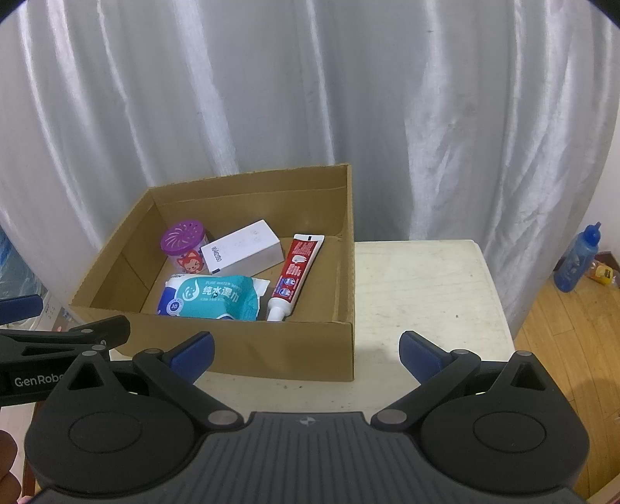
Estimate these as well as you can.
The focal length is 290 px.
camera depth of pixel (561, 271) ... 825 millimeters
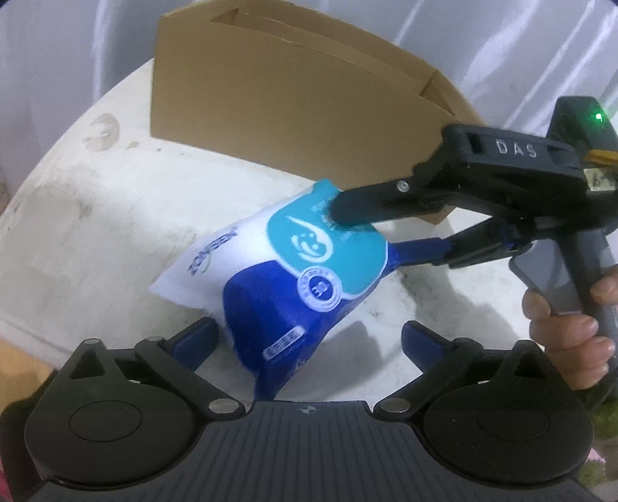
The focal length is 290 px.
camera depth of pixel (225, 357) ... 148 millimeters
